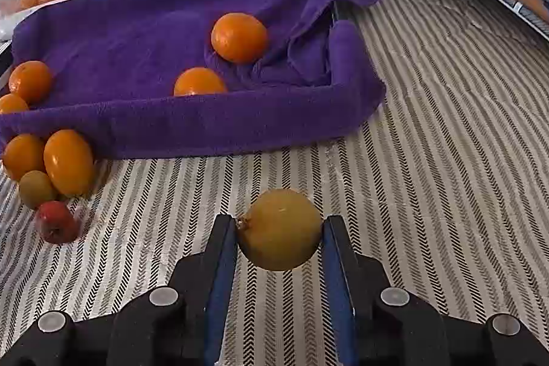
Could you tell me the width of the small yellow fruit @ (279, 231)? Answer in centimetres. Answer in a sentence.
From the image, the width of the small yellow fruit @ (279, 231) is estimated at 2.5 cm.
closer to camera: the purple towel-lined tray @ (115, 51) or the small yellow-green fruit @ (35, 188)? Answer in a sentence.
Comparing the purple towel-lined tray @ (115, 51) and the small yellow-green fruit @ (35, 188), the smaller distance from the camera belongs to the small yellow-green fruit.
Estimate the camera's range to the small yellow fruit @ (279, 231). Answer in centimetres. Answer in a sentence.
From the lens, the small yellow fruit @ (279, 231) is about 11.2 cm away.
